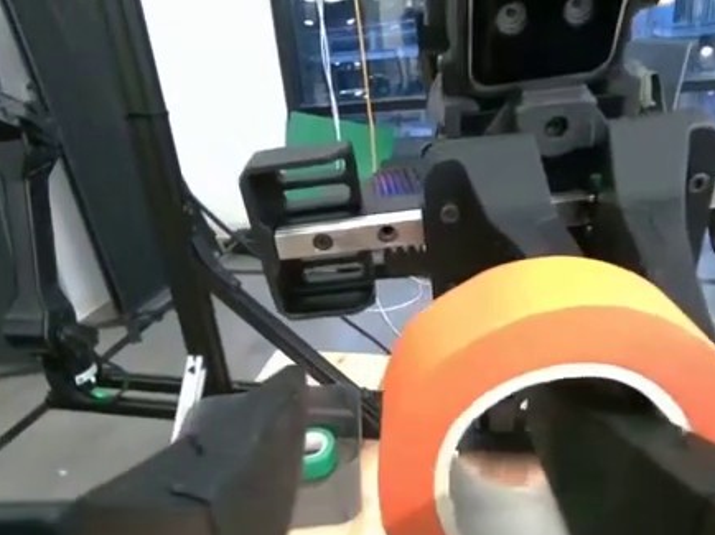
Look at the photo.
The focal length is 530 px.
How far do I shift left or right to line up with the tape roll near (554, 318)? Give it in mm. A rough figure will do.
Seen from the wrist camera, the tape roll near (554, 318) is offset from the fingertips by 15 mm to the right.
How far back from the lens is the tape roll near (554, 318)? Give it in mm. A rough figure will do.
The estimated depth of the tape roll near (554, 318) from the camera is 76 mm.
How much should the hand move up or down, in its own frame, to line up with the tape roll near (554, 318)? Give it in mm. A rough figure will do.
In the wrist view, the vertical jog that puts the tool tip in line with the tape roll near (554, 318) is 26 mm up.
